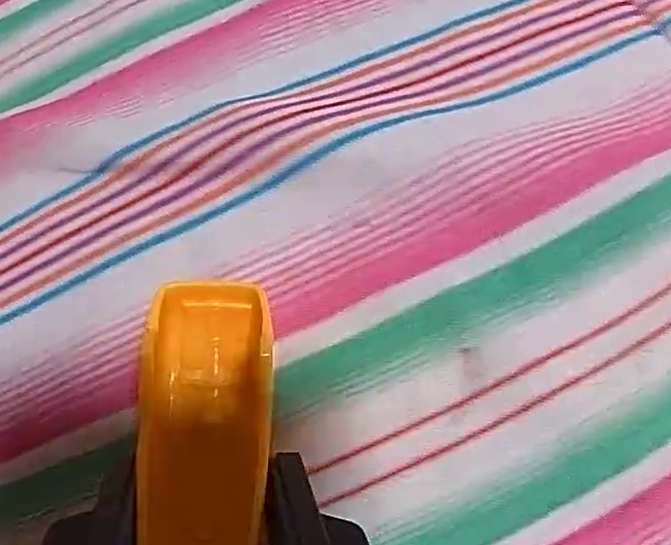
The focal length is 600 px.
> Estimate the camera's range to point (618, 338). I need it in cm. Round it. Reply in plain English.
About 13 centimeters from the camera.
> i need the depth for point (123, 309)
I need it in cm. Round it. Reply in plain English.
Roughly 15 centimeters from the viewpoint.
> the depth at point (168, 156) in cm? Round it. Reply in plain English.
Around 16 centimeters.
